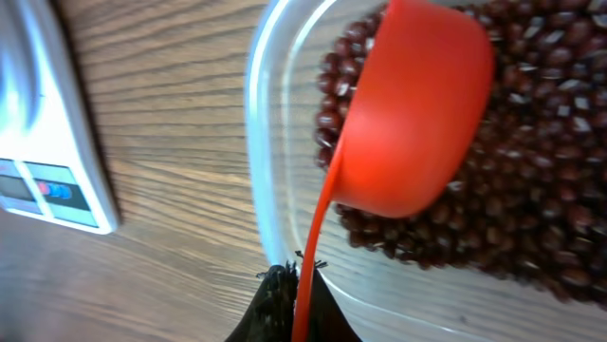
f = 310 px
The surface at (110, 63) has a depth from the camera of 7.9 inches.
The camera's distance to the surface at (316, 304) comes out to 2.7 inches.
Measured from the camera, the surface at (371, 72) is 3.6 inches away.
